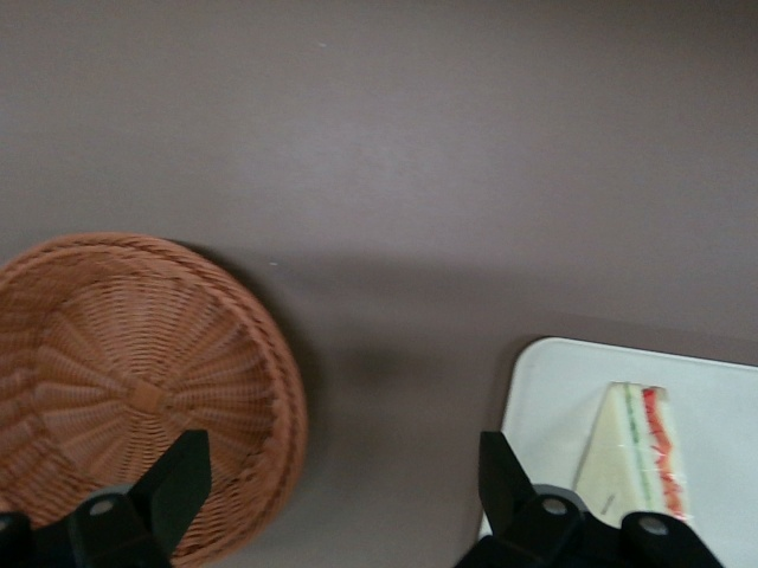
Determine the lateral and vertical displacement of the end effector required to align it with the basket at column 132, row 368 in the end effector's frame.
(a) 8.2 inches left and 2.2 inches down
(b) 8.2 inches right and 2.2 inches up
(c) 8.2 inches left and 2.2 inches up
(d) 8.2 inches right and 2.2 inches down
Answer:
(a) 8.2 inches left and 2.2 inches down
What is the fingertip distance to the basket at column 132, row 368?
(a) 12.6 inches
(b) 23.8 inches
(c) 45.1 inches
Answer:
(a) 12.6 inches
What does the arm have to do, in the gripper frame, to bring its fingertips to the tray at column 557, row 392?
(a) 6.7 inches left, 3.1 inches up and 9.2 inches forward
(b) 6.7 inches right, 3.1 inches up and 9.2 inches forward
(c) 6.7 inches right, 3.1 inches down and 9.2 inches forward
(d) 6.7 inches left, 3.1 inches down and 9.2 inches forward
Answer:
(c) 6.7 inches right, 3.1 inches down and 9.2 inches forward
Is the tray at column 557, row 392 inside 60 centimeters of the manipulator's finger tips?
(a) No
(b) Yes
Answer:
(b) Yes
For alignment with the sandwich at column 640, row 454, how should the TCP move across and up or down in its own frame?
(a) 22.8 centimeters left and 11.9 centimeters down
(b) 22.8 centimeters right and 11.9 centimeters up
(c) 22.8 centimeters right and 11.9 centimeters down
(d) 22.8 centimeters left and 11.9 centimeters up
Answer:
(c) 22.8 centimeters right and 11.9 centimeters down
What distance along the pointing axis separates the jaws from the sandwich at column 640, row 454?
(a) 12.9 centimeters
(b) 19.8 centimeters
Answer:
(b) 19.8 centimeters
